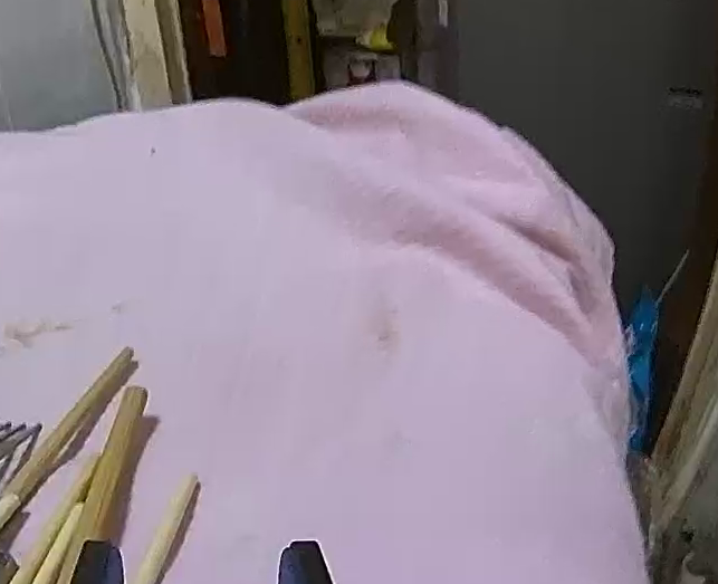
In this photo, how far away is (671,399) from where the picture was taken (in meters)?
0.977

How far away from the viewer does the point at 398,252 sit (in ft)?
0.871

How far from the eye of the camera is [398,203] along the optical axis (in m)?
0.285

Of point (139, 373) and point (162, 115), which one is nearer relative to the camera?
point (139, 373)

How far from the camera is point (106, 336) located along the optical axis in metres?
0.231

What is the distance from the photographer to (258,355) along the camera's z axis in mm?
219

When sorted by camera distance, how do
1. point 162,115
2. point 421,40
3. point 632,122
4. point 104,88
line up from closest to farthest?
1. point 162,115
2. point 104,88
3. point 632,122
4. point 421,40

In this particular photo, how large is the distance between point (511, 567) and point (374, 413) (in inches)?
2.47

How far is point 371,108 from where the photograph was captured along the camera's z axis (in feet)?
1.175

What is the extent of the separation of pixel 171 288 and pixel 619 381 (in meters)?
0.168

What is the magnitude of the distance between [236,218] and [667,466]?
90.2 cm

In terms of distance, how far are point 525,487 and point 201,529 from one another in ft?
0.278

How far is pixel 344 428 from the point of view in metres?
0.191

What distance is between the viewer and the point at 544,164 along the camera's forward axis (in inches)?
12.76

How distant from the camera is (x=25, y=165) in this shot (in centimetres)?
36.3

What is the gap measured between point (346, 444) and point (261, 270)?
0.096m

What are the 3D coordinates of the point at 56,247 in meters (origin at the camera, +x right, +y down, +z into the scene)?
(-0.133, -0.022, 0.284)

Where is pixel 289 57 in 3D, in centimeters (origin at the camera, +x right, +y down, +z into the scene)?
(-14.7, -58.0, 162.8)

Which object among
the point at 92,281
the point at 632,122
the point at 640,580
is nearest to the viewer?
the point at 640,580

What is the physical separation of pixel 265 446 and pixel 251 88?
1298 millimetres

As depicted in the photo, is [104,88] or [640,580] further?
[104,88]

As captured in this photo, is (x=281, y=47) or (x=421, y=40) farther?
(x=281, y=47)

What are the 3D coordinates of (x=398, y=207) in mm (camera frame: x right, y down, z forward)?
(17, -35, 284)
